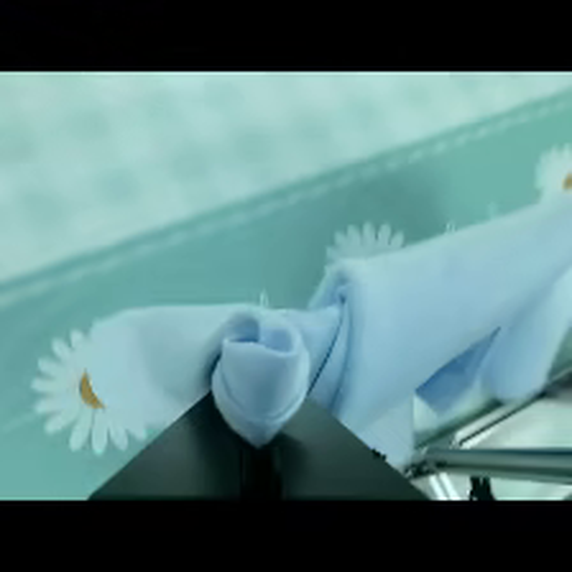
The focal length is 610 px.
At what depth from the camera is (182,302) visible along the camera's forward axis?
60.5cm

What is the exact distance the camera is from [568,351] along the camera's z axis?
0.68m

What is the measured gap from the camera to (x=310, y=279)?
0.65 m

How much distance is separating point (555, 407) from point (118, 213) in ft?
1.65

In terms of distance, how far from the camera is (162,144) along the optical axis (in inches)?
25.96

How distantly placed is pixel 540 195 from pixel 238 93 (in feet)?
1.27

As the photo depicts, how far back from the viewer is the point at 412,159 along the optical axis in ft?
2.38

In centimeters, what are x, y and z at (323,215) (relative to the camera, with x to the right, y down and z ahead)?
(6.2, -8.8, 67.4)

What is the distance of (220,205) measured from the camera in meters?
0.65

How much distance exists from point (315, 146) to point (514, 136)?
0.27m

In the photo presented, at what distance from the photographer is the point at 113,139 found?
649 mm

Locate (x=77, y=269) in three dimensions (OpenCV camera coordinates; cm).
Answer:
(-18.2, -2.6, 59.3)

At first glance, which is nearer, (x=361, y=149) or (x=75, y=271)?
(x=75, y=271)

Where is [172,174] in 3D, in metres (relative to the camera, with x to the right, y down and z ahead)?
(-0.100, -0.128, 0.650)

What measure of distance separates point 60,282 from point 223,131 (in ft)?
0.81

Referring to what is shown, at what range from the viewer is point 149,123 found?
2.181 feet

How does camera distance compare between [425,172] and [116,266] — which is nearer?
[116,266]

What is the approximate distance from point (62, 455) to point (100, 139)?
32.4 cm

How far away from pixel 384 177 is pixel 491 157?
0.497 feet

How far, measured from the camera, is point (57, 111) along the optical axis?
0.65 metres

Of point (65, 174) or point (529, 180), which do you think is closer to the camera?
point (65, 174)
